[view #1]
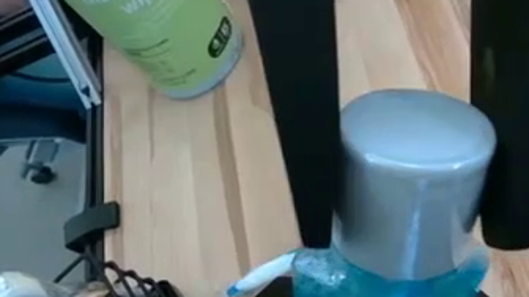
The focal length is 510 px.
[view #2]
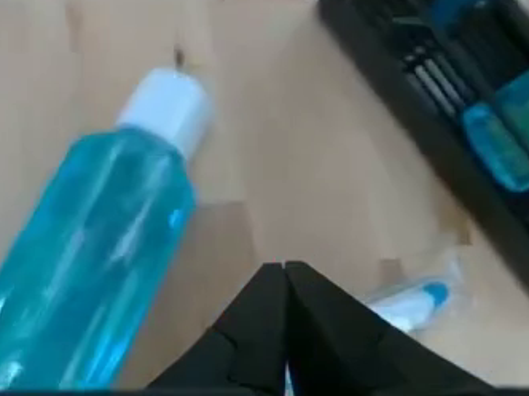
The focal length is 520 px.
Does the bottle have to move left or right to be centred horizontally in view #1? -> left
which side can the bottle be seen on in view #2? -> left
